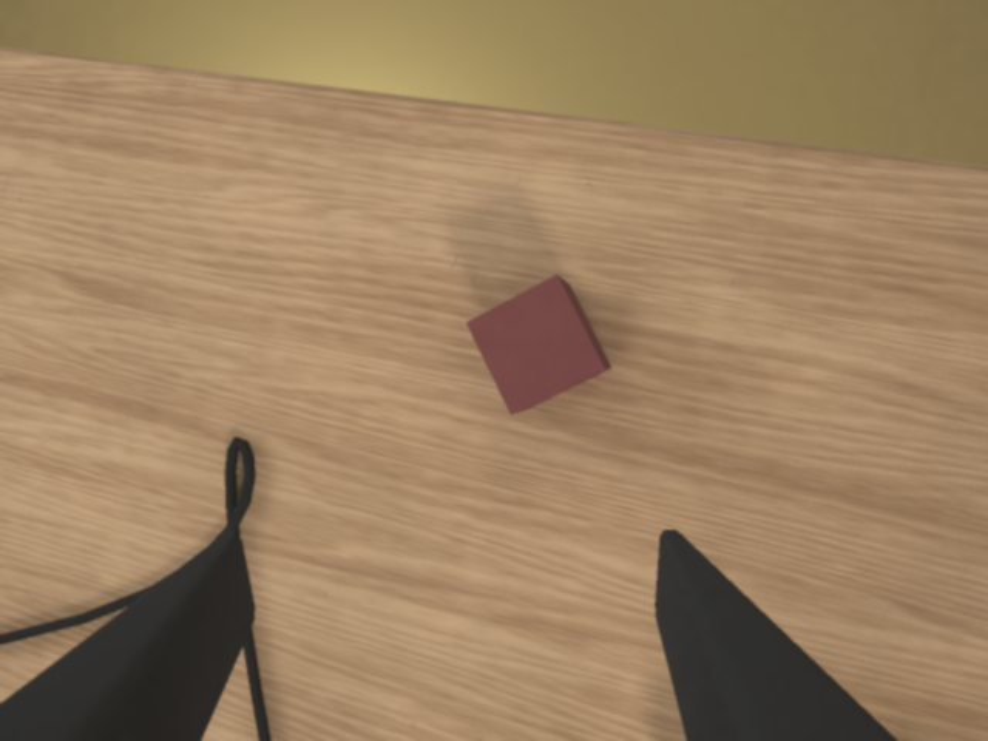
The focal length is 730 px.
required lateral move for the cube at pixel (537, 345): right
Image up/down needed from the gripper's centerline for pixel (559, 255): up
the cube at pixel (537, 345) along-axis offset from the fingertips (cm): 8.3
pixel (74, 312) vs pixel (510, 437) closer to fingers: pixel (510, 437)
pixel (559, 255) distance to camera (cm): 20.3
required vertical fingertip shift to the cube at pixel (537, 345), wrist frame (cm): up 0.4
